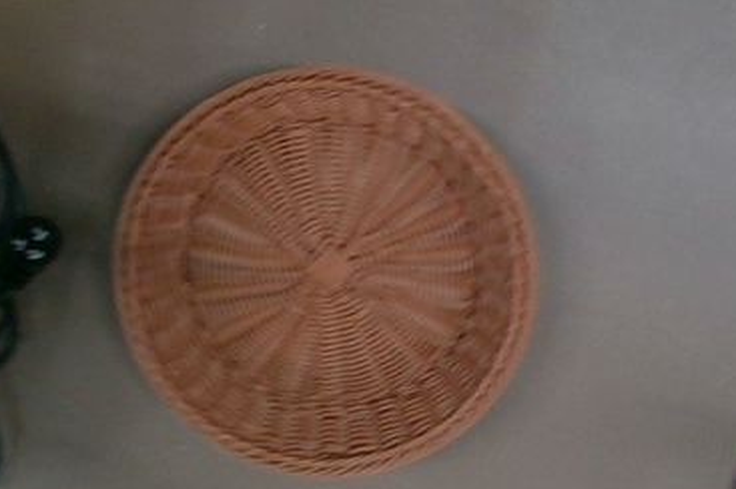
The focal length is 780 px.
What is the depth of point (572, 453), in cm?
61.3
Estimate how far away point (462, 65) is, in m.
0.558
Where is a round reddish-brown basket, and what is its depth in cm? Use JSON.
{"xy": [327, 239], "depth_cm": 56.1}
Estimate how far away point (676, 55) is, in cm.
55.7
